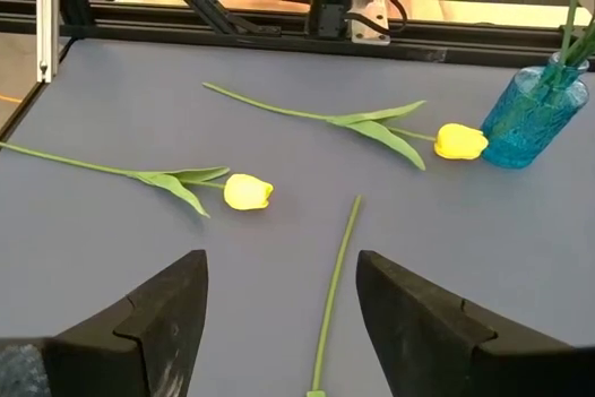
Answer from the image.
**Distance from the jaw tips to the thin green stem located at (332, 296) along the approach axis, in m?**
0.162 m

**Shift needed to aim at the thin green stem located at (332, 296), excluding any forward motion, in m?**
right: 0.057 m; down: 0.122 m

